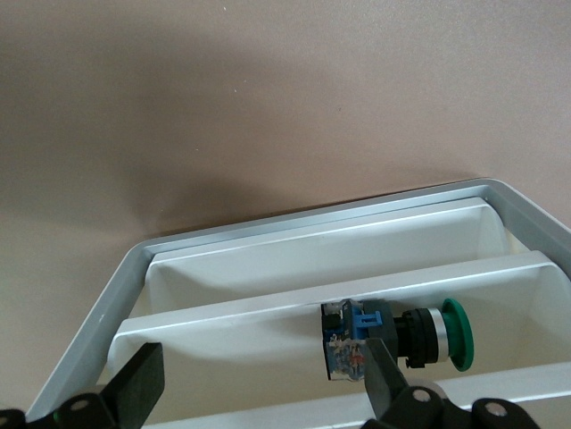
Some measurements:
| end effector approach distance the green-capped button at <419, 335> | 12 millimeters |
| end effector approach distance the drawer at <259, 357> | 44 millimeters |
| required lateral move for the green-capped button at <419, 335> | right |
